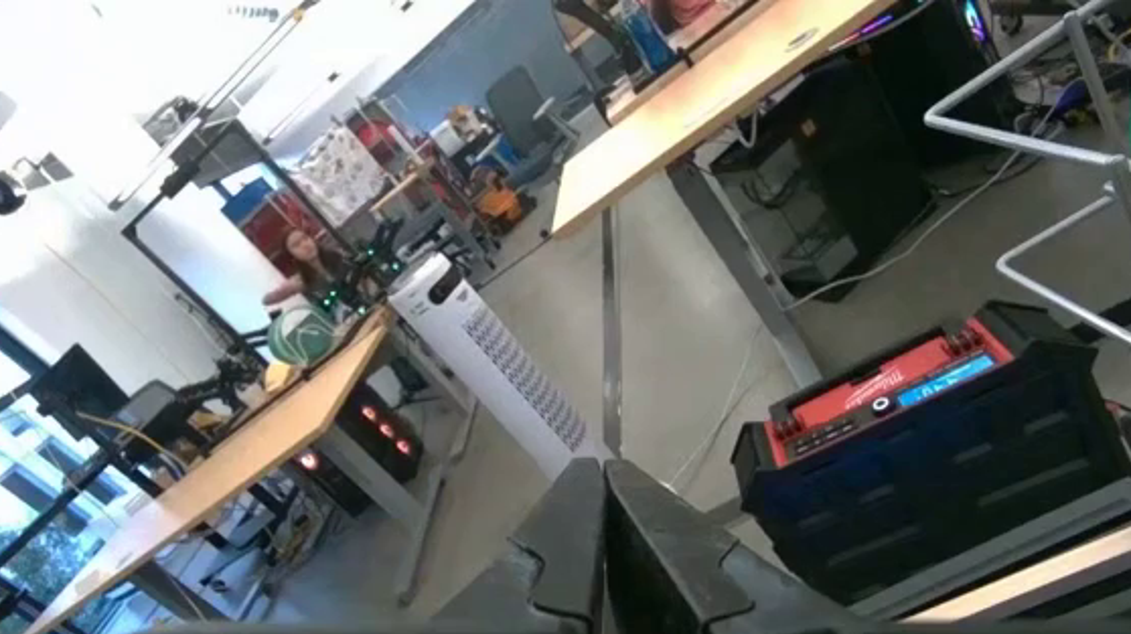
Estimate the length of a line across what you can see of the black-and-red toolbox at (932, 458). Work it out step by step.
Actual size ≈ 34.1 cm
Endpoints: (882, 351), (973, 545)
Apparent size = √((973 - 882)² + (545 - 351)²) = 214 px
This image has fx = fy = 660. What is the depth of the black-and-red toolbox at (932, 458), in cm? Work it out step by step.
Distance from the camera = focal length · actual size / apparent size = 660 · 34.1 / 214 = 105.2 cm
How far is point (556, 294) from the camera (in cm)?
386.4
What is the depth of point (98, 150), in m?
4.471
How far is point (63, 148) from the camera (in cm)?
447.0
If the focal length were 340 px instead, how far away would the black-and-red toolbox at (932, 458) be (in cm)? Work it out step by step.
Distance from the camera = focal length · actual size / apparent size = 340 · 34.1 / 214 = 54.2 cm
